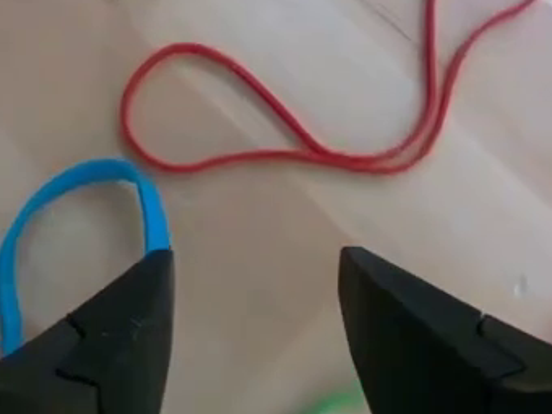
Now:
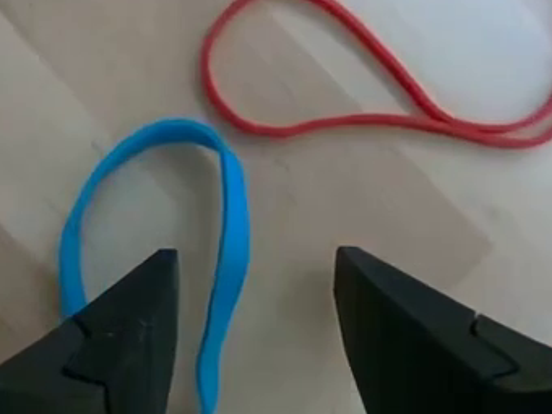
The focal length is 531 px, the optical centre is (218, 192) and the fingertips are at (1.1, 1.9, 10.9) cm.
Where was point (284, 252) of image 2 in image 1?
[200, 270]
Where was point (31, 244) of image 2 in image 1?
out of view
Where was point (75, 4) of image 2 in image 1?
[13, 66]
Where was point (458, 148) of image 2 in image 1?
[338, 176]
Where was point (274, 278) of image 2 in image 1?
[195, 295]
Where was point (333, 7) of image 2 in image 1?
[229, 63]
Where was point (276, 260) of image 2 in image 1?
[195, 278]
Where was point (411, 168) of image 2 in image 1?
[299, 194]
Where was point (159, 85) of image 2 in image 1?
[85, 133]
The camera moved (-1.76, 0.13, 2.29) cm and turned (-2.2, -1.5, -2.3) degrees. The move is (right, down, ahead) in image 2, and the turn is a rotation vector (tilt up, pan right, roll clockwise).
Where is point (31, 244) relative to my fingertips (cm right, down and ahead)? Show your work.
Same point in image 1: out of view, so can't triangulate
Estimated depth: about 11.5 cm
Right of the camera = (x - centre x) * depth / focal length = (31 - 218) * 11.5 / 531 = -4.0 cm
Down from the camera = (y - centre y) * depth / focal length = (244 - 192) * 11.5 / 531 = 1.1 cm
Offset = (right, down, depth) - fingertips = (-4.0, 1.1, 11.5) - (1.1, 1.9, 10.9) = (-5.1, -0.8, 0.6) cm
Between the fingers? no
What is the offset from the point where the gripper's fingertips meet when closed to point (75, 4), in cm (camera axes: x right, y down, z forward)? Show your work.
Same point in image 1: (13, 66)
Lens distortion: small
Corrected for the turn = (13, 66) rotated by (2.2, 1.5, 2.3) degrees = (32, 38)
Parallax in x = 32 - 75 = -43 px
Pixels from centre = 32 - 218 = -186 px
Depth = (focal length * move right - pixels from centre * move ahead) / parallax = (531 * (-1.76) - (-186) * 2.29) / (-43) = (-934.56 - (-425.94)) / (-43) = -508.62 / (-43) = 11.8 cm
Right of the camera = (x - centre x) * depth / focal length = (75 - 218) * 11.8 / 531 = -3.2 cm
Down from the camera = (y - centre y) * depth / focal length = (4 - 192) * 11.8 / 531 = -4.2 cm
Offset = (right, down, depth) - fingertips = (-3.2, -4.2, 11.8) - (1.1, 1.9, 10.9) = (-4.3, -6.1, 0.9) cm
Between the fingers? no
